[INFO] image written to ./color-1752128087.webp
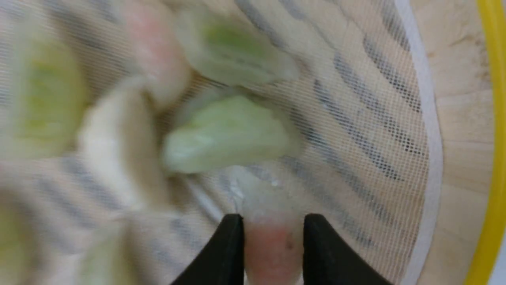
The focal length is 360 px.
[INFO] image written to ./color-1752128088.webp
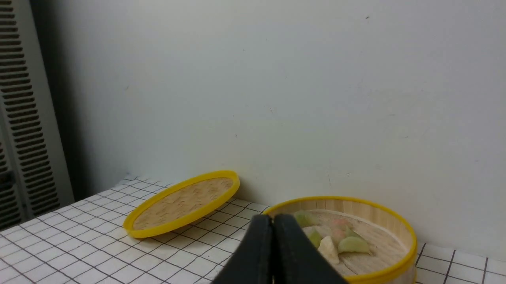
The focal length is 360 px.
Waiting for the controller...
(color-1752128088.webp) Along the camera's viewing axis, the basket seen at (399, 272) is 18.8 in out.
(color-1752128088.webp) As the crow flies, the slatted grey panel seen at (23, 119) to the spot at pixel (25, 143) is 2.7 in.
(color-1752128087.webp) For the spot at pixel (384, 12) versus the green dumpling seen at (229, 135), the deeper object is the spot at pixel (384, 12).
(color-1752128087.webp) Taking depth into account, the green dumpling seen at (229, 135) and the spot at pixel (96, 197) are 2.4 in apart.
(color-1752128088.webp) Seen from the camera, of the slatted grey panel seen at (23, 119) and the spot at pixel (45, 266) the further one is the slatted grey panel seen at (23, 119).
